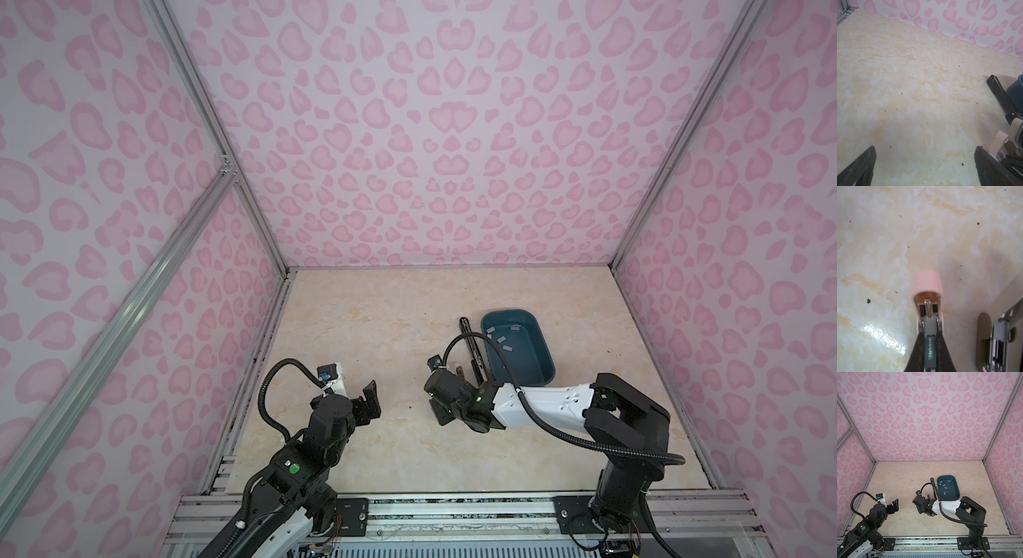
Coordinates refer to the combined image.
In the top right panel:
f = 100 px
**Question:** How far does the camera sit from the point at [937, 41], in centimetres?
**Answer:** about 47.0 cm

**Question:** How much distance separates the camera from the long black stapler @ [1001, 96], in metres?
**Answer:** about 0.358 m

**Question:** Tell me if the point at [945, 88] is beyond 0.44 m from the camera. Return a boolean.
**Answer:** false

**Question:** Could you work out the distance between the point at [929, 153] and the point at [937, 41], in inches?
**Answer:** about 16.5 in

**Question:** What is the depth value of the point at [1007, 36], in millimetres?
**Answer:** about 567 mm

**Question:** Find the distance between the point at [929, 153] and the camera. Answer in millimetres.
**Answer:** about 221 mm

